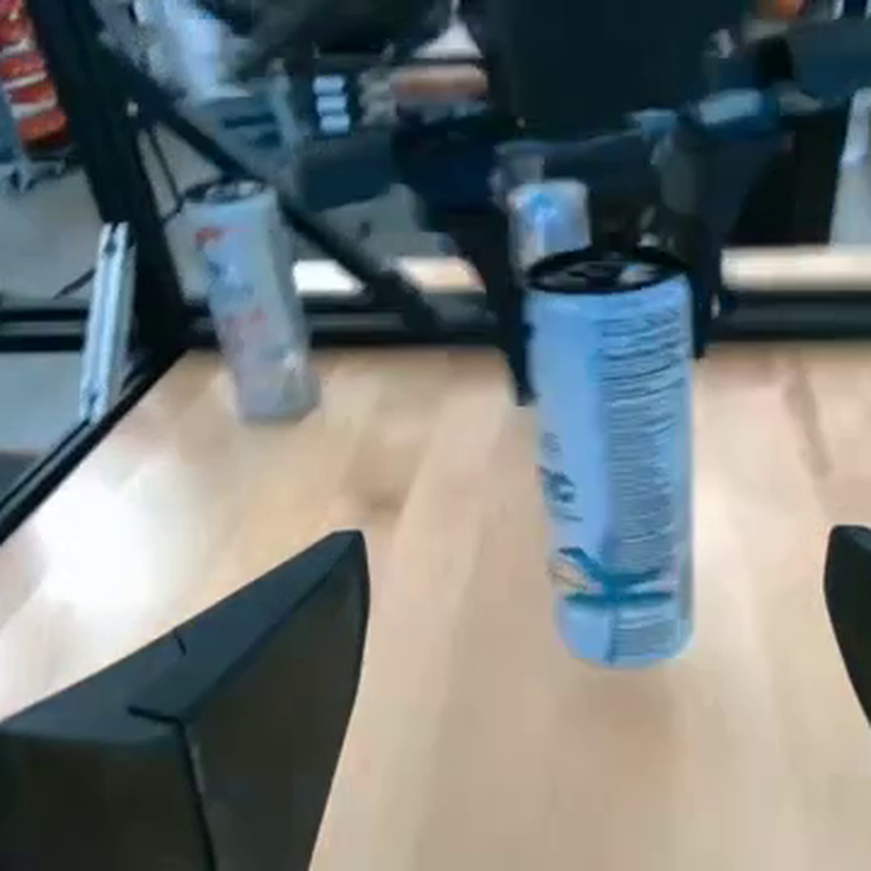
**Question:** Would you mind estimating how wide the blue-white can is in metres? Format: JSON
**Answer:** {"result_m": 0.051}

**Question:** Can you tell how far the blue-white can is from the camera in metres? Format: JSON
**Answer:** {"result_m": 0.257}

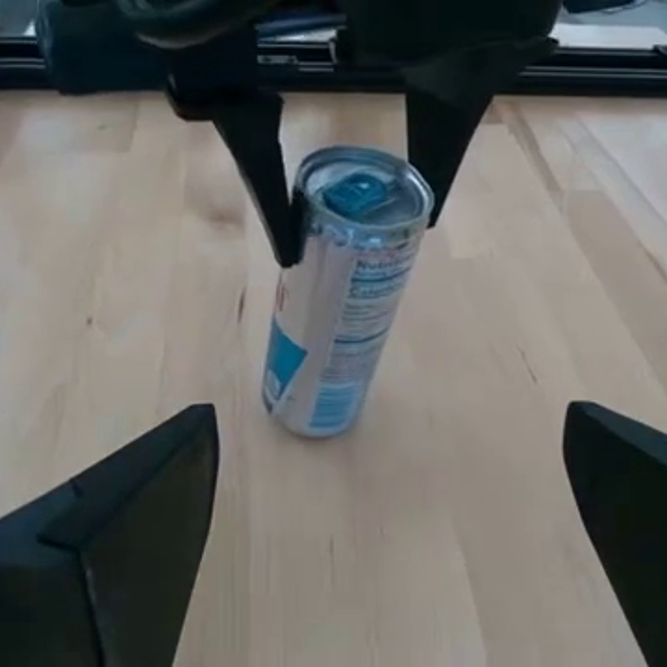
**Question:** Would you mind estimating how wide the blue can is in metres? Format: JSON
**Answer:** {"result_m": 0.050}

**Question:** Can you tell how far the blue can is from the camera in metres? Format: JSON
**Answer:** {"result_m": 0.235}

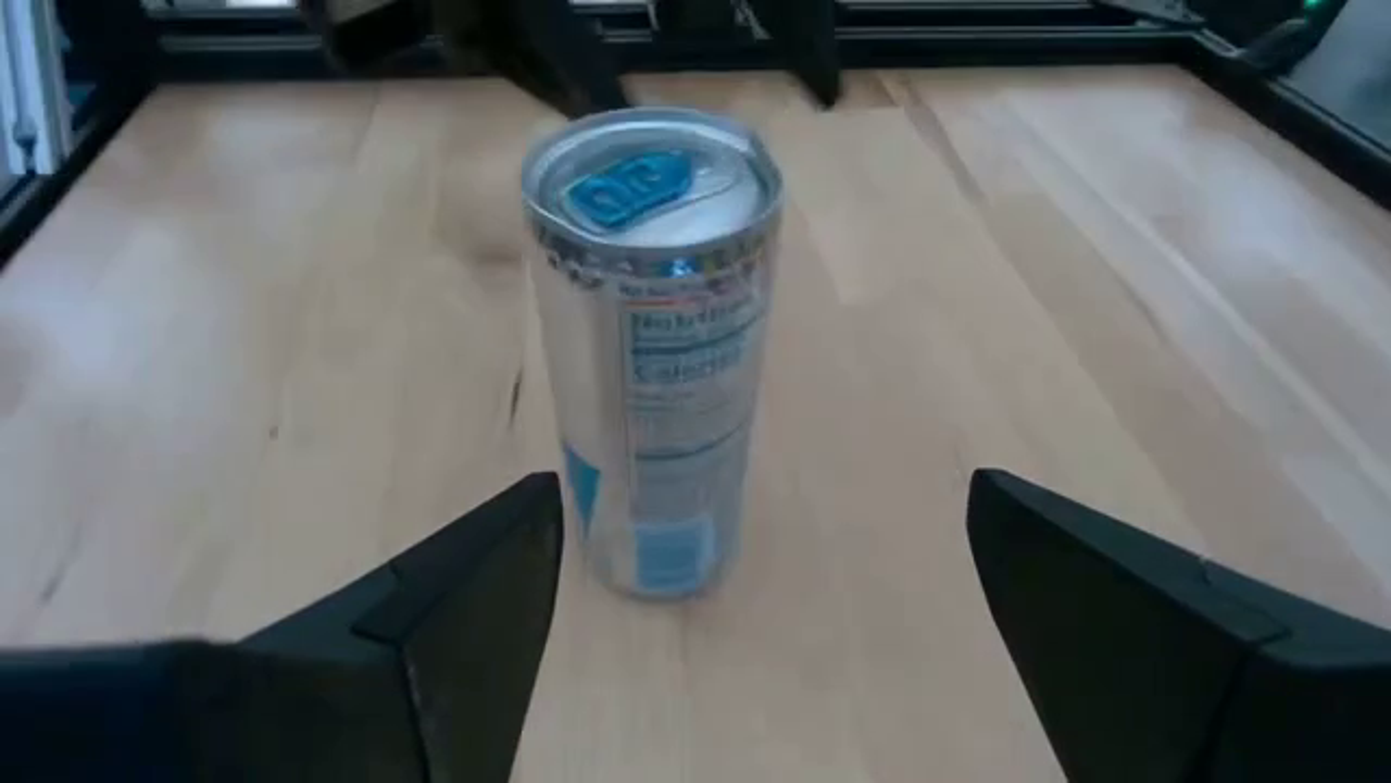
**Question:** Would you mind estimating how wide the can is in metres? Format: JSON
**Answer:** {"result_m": 0.050}

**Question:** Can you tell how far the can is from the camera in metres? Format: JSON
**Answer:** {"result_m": 0.148}

